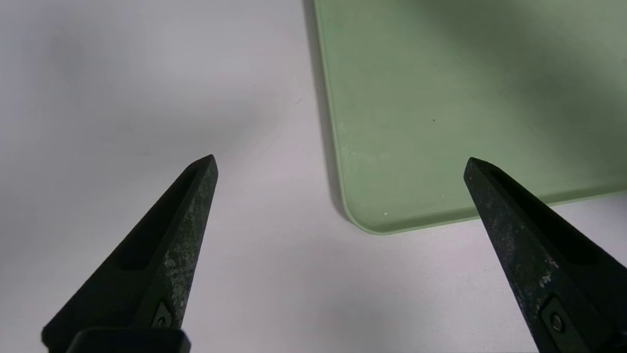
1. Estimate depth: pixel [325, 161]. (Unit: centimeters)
Somewhere near 27.6 cm.
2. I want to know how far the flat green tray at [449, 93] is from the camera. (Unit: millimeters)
Depth: 282 mm.
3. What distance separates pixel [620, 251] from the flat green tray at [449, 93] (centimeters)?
Estimated: 22.2 cm.
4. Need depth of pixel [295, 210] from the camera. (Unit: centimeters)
I'd say 27.7 cm.
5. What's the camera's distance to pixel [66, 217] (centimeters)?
Pixel [66, 217] sits about 26.1 cm away.
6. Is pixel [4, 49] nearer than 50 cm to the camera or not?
yes
